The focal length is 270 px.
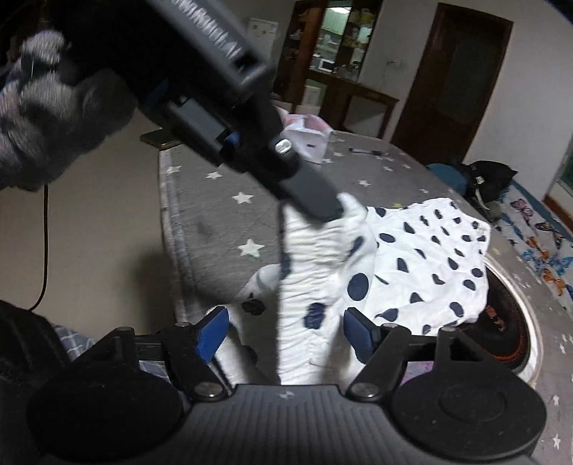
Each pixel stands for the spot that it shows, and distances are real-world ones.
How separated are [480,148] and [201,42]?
8.029 feet

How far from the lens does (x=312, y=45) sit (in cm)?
345.5

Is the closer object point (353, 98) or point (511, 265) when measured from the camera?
point (511, 265)

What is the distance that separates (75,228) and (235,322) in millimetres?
1359

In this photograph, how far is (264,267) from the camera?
0.717ft

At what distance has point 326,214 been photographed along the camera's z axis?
0.415 ft

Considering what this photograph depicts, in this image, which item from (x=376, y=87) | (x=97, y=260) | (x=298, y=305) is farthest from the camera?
(x=376, y=87)

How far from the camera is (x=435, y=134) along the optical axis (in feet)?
7.171

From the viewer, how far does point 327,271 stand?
0.133m

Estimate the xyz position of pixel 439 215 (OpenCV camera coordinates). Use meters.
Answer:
(0.267, -0.056, 0.408)

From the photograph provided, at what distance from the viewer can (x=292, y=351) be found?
0.424 feet

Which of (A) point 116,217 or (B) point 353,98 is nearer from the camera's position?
(A) point 116,217

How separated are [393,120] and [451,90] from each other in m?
0.744

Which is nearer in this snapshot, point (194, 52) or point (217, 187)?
point (194, 52)

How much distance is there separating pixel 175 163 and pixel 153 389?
1.163 ft

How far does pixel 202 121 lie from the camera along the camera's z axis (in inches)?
5.06

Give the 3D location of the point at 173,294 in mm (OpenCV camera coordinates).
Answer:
(-88, 37, 194)

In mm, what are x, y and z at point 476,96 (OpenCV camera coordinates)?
(1771, -1404, 1695)

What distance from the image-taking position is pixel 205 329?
0.096 meters

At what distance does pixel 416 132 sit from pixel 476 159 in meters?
0.847

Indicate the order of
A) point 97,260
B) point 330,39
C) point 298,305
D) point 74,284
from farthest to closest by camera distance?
1. point 330,39
2. point 97,260
3. point 74,284
4. point 298,305

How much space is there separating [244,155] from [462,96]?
2789 mm

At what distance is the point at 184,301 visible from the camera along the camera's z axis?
19.1 centimetres
